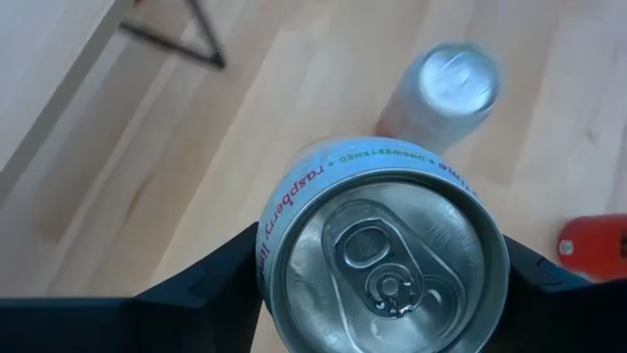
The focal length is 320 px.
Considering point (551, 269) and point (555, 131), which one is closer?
point (551, 269)

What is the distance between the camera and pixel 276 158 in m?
0.313

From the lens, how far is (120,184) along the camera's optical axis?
301 mm

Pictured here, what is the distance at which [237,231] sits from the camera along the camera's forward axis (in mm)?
297

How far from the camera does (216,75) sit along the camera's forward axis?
33.0cm

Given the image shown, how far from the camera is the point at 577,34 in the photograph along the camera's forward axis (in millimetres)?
357

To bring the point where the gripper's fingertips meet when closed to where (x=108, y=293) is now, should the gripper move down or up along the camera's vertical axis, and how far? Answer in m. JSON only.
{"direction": "down", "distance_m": 0.082}

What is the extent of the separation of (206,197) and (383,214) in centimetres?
25.4

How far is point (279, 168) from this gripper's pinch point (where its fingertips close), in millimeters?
209

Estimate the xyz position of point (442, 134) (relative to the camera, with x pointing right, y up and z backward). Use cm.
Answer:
(8.5, 3.1, -21.4)

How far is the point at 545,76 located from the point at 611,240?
187 millimetres

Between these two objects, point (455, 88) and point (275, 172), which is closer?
point (455, 88)

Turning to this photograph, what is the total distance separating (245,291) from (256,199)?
228mm

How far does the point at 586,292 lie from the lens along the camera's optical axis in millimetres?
52

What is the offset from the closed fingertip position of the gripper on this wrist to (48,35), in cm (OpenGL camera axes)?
(-15.8, 9.8, -6.3)

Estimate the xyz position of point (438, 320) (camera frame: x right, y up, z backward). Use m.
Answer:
(0.030, -0.035, -0.078)

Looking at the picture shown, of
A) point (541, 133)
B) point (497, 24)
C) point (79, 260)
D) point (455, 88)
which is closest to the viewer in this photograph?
point (455, 88)

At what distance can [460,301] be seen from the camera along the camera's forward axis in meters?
0.076

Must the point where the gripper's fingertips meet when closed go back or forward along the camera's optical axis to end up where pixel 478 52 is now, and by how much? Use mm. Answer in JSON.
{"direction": "forward", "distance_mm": 99}

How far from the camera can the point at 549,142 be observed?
32.8cm

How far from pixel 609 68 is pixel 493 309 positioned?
42.9cm

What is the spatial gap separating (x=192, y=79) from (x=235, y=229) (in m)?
0.162

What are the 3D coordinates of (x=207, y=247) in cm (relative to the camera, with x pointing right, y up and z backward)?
(-10.1, -6.2, -29.2)

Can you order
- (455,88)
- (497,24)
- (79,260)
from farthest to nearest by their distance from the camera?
(497,24)
(79,260)
(455,88)

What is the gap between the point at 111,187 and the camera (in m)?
0.300

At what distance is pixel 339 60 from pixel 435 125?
0.170 meters

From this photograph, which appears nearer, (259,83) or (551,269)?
(551,269)
